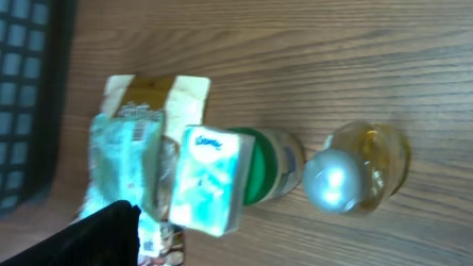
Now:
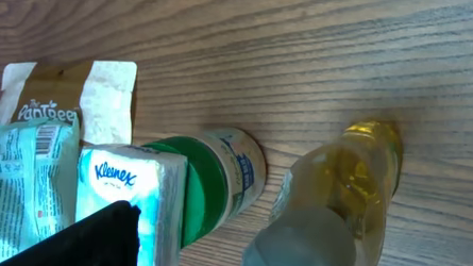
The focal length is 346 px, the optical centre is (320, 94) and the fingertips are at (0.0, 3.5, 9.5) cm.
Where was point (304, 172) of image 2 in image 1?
[340, 135]
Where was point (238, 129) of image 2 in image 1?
[284, 131]
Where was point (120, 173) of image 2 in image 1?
[211, 142]
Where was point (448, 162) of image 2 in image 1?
[445, 162]
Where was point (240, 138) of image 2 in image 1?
[287, 137]
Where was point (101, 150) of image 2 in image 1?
[199, 127]
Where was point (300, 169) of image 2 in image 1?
[335, 133]
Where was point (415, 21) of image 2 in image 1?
[423, 56]
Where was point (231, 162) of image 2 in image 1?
[281, 150]
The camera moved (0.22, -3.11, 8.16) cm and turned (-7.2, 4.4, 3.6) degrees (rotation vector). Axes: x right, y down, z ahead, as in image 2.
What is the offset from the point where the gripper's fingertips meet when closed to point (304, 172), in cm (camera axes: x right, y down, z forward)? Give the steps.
In image 1: (340, 135)
Lens distortion: small
Corrected for the turn = (340, 135) rotated by (7.2, -4.4, -3.6) degrees = (314, 91)
Disparity in y = 91 - 172 = -81 px
Pixels from centre = 91 - 94 = -3 px
Depth = (focal length * move down - pixels from centre * move ahead) / disparity = (346 * (-3.11) - (-3) * 8.16) / (-81) = (-1076.06 - (-24.48)) / (-81) = -1051.58 / (-81) = 13.0 cm
Right of the camera = (x - centre x) * depth / focal length = (304 - 320) * 13.0 / 346 = -0.6 cm
Down from the camera = (y - centre y) * depth / focal length = (172 - 94) * 13.0 / 346 = 2.9 cm
Offset = (right, down, depth) - fingertips = (-0.6, 2.9, 13.0) - (0.0, 3.5, 9.5) = (-0.6, -0.6, 3.5) cm
Between the fingers? no
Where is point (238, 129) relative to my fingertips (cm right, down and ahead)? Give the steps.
In image 1: (284, 131)
Lens distortion: small
Corrected for the turn = (284, 131) rotated by (7.2, -4.4, -3.6) degrees = (258, 91)
Disparity in y = 91 - 129 = -38 px
Pixels from centre = 91 - 94 = -3 px
Depth = (focal length * move down - pixels from centre * move ahead) / disparity = (346 * (-3.11) - (-3) * 8.16) / (-38) = (-1076.06 - (-24.48)) / (-38) = -1051.58 / (-38) = 27.7 cm
Right of the camera = (x - centre x) * depth / focal length = (238 - 320) * 27.7 / 346 = -6.6 cm
Down from the camera = (y - centre y) * depth / focal length = (129 - 94) * 27.7 / 346 = 2.8 cm
Offset = (right, down, depth) - fingertips = (-6.6, 2.8, 27.7) - (0.0, 3.5, 9.5) = (-6.6, -0.7, 18.2) cm
Between the fingers? no
